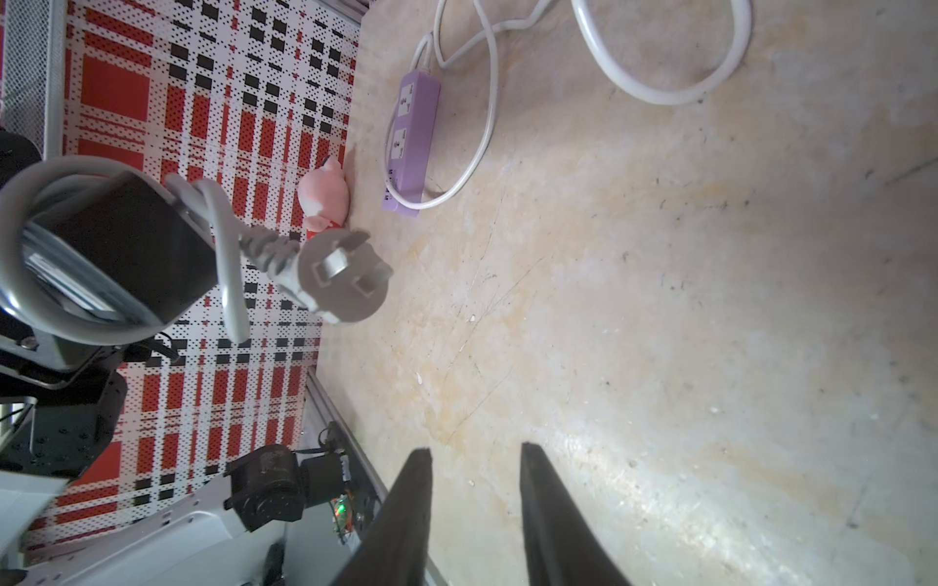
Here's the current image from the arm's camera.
Cam-frame TCP up/down to face the lilac socket bar at [411, 143]: up
the lilac socket bar at [411, 143] offset from gripper (L/R) (inches): left 3.1
